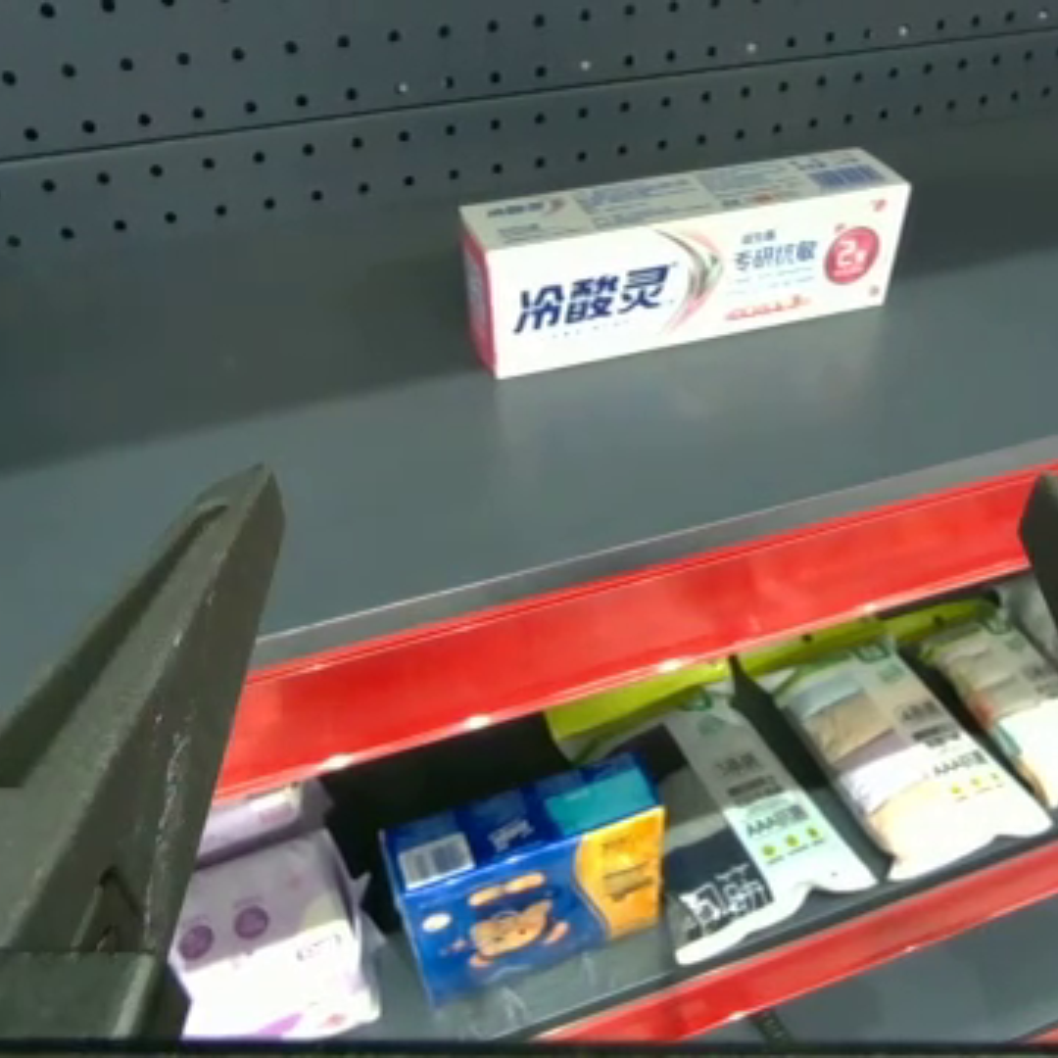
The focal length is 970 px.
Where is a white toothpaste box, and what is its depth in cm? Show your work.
Location: (683, 263)
Opposite edges: (678, 175), (702, 338)
Size in pixels = sqrt((702 - 678)^2 + (338 - 175)^2) = 165 px
Actual size: about 7.0 cm
Distance from the camera = focal length * actual size / size in pixels = 970 * 7.0 / 165 = 41.2 cm
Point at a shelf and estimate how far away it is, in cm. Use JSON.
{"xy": [383, 468], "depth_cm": 37.3}
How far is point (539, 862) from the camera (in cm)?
56.1
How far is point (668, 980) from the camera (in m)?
0.644
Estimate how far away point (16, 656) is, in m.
0.310
